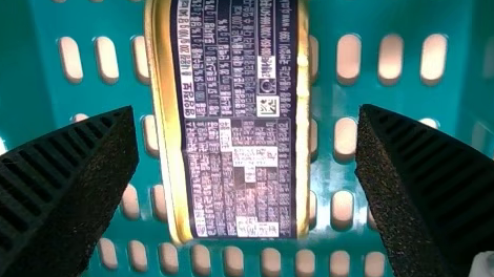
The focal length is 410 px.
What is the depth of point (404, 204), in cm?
9.4
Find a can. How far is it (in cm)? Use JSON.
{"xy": [229, 47], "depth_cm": 12.8}
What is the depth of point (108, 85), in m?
0.193
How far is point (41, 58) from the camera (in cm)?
19.0
